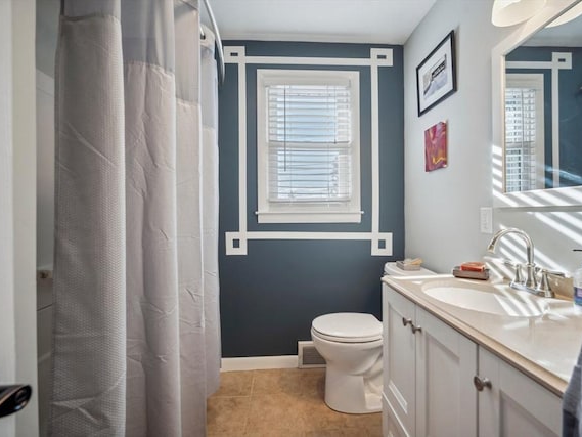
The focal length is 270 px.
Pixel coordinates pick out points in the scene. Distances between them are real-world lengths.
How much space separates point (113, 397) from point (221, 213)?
1.56 meters

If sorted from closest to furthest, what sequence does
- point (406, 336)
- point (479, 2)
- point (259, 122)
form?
point (406, 336) < point (479, 2) < point (259, 122)

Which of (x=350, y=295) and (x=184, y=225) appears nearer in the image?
(x=184, y=225)

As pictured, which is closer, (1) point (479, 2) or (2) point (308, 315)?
(1) point (479, 2)

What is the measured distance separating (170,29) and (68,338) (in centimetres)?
86

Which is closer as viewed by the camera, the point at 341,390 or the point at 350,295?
the point at 341,390

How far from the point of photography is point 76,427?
1.90ft

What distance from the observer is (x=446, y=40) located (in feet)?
5.05

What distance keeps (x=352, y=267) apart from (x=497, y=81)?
4.61 feet

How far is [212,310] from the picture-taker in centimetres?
137

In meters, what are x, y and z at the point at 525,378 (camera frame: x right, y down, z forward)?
(0.48, 0.33, 0.55)

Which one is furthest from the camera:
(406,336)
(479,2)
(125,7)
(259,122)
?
(259,122)

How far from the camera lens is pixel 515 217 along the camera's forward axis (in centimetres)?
114

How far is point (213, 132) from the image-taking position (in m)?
1.41

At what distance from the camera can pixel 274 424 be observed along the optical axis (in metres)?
1.52

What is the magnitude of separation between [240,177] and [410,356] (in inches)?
61.8

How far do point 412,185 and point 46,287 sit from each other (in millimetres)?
2050

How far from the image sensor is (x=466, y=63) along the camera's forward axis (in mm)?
1416

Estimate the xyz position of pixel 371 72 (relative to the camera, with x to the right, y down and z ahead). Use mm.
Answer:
(624, -1126, 2086)

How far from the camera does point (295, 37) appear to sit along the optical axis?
6.69 feet

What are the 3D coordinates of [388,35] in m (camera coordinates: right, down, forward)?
(0.72, -1.36, 2.00)

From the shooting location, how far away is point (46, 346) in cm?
73

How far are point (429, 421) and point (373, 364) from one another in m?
0.70
